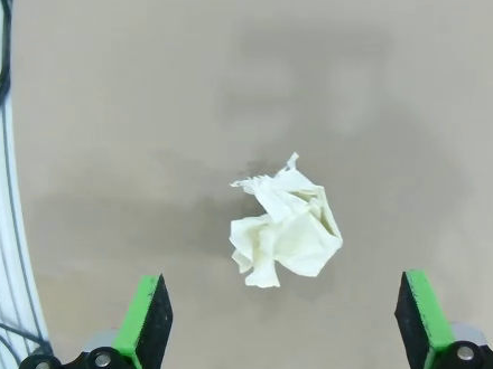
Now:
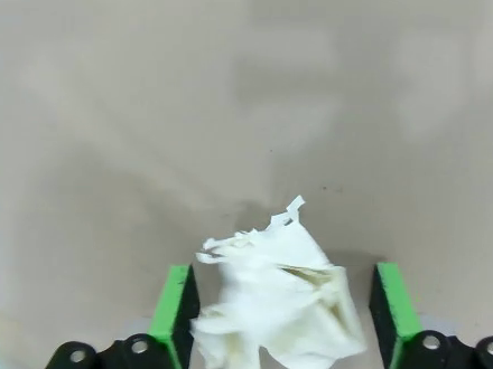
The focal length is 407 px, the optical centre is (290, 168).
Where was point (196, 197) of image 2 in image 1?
[257, 152]
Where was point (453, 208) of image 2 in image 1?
[431, 149]
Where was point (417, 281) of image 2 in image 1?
[412, 203]
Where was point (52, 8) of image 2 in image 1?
[139, 19]
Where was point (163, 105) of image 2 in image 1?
[233, 89]
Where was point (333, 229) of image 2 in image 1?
[353, 168]
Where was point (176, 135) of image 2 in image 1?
[243, 109]
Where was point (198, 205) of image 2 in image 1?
[259, 158]
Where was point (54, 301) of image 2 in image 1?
[124, 257]
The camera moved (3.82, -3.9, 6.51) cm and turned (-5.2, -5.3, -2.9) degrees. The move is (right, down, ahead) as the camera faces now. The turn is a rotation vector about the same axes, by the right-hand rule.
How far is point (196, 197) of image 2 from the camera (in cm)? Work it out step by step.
Match in image 1: (257, 152)
Lens distortion: small
With the camera's turn undone = (257, 152) rotated by (5.2, 5.3, 2.9) degrees = (296, 114)
Shift in x = 296 - 196 = 100 px
Pixels from centre = 296 - 290 = 6 px
Depth = (focal length * move right - pixels from centre * move ahead) / shift = (407 * 3.82 - 6 * 6.51) / 100 = (1554.74 - 39.06) / 100 = 1515.68 / 100 = 15.2 cm
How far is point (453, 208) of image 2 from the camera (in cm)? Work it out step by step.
Match in image 1: (431, 149)
Lens distortion: too large to triangulate
Depth by eye ~ 13.7 cm
